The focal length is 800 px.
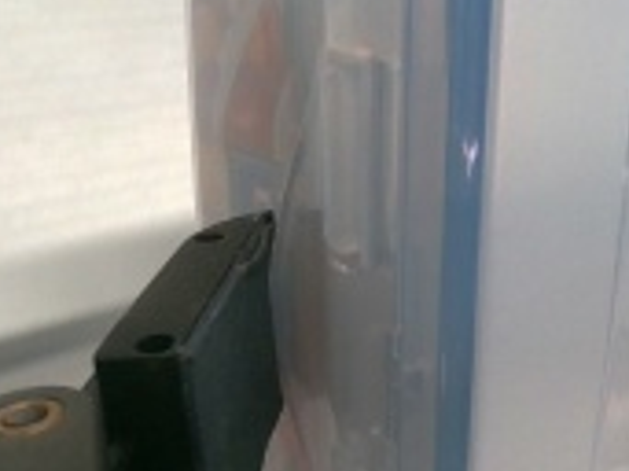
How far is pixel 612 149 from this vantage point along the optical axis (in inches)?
4.12

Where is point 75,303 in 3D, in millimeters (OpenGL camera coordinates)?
(-67, -20, -240)

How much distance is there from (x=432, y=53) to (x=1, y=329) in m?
0.185

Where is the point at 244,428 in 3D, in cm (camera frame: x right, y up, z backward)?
(-0.8, -2.2, -9.3)

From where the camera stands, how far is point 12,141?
22.2 centimetres

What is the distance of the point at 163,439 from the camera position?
7.8 centimetres

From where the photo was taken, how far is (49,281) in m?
0.235

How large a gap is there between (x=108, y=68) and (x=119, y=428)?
0.166 metres

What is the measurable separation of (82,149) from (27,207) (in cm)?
2.1

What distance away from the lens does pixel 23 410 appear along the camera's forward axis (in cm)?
7.7

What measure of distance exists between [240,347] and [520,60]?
0.151 ft

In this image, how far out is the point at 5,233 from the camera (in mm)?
226

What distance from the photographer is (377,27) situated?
8.4 cm

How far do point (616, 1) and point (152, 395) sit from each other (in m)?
0.071

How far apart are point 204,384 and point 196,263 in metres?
0.021

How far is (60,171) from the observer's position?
22.9cm

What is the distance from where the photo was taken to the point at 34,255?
232mm

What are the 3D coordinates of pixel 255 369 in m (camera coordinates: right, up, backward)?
(-0.007, -0.016, -0.099)
